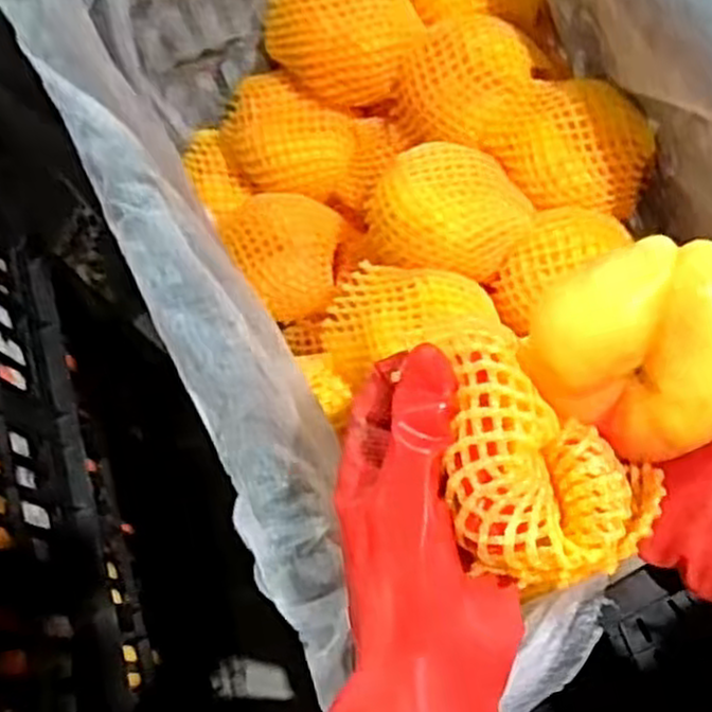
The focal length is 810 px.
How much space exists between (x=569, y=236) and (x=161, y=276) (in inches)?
9.46

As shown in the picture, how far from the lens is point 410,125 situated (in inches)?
23.36

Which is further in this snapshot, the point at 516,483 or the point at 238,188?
the point at 238,188

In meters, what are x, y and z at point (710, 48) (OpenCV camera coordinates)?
(0.191, -0.163, 0.425)

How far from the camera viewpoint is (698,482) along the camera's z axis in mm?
300

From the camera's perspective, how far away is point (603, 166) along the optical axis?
0.52 metres

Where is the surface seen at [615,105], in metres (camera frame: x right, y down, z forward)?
(0.171, -0.161, 0.526)

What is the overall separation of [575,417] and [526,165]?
0.934 feet

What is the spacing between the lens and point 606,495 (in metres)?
0.27

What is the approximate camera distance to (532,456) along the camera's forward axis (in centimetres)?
27.4

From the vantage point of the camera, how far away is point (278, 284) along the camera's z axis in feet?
1.97

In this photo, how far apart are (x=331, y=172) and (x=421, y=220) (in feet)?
0.49

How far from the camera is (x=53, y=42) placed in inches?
19.07

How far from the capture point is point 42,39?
0.48 metres

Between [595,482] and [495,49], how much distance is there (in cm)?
37.8

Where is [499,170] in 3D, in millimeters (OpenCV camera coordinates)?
(100, -121, 550)

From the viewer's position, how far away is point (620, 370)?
28.1 centimetres

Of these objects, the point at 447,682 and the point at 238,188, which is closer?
the point at 447,682

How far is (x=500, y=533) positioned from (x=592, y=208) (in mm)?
319

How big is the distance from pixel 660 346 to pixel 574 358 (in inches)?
1.21
